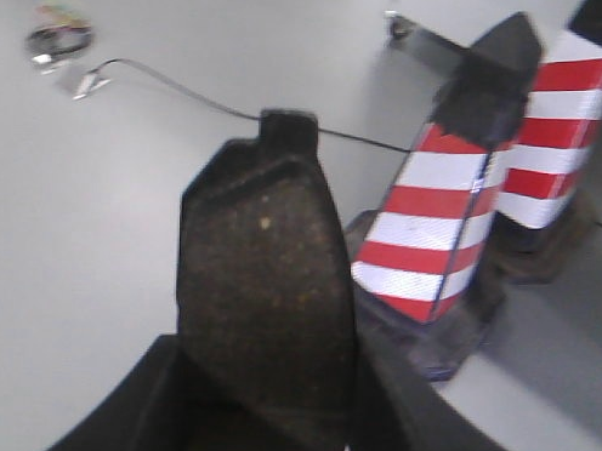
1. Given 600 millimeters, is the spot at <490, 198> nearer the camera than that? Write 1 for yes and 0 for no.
0
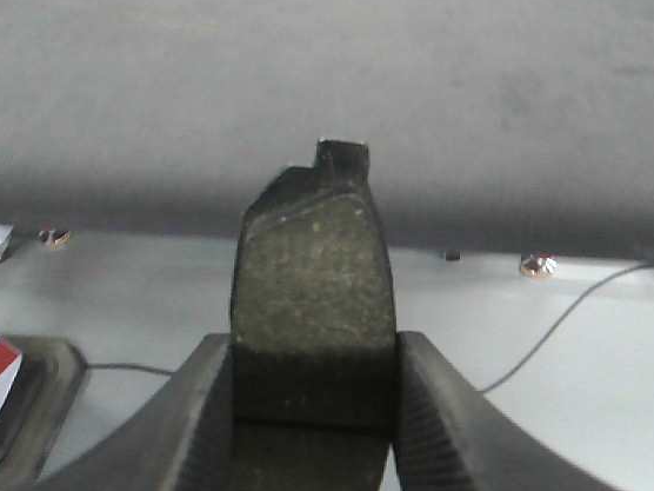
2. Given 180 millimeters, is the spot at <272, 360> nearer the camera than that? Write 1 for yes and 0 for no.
1
